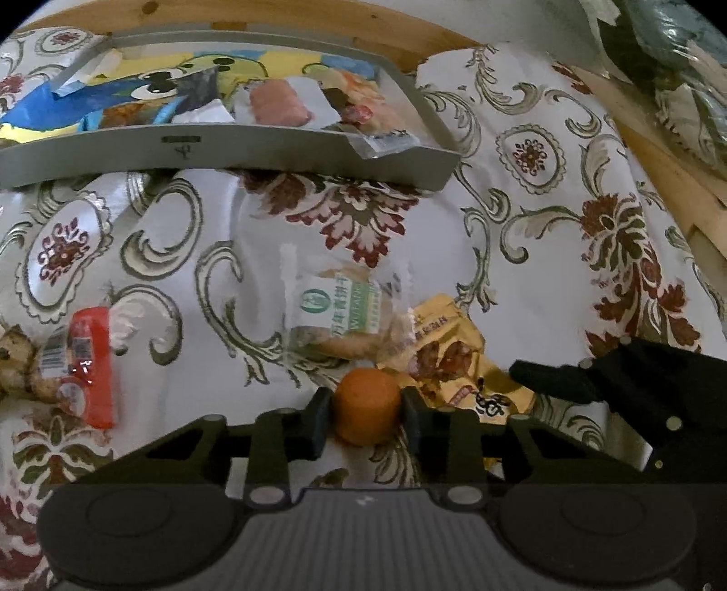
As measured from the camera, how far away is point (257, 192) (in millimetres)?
190

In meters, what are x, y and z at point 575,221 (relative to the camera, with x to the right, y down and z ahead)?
(0.162, -0.073, 0.218)

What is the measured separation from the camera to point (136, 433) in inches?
4.78

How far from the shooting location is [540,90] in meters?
0.257

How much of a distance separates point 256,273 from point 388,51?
377 mm

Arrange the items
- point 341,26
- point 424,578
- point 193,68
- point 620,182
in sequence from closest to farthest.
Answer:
1. point 424,578
2. point 620,182
3. point 193,68
4. point 341,26

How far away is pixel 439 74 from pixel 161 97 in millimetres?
288

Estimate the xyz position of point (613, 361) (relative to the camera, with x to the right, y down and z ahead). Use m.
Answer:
(0.123, 0.023, 0.134)

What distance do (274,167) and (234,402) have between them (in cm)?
13.9

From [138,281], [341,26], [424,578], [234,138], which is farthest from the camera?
[341,26]

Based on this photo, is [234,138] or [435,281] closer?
[234,138]

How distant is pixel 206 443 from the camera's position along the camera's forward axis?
77 mm

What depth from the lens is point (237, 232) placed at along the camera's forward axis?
17.4 centimetres

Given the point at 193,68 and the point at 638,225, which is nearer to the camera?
the point at 638,225

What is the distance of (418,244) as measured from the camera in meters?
0.210

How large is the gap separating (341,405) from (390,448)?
37mm

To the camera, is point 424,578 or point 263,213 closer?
point 424,578

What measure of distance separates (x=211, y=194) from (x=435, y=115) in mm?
189

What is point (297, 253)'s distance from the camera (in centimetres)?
18.4

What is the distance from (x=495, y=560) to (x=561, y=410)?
149 millimetres

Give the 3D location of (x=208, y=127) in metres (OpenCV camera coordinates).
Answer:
(-0.087, -0.104, 0.150)

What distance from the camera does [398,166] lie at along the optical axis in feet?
0.680

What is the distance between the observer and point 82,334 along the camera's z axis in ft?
0.382
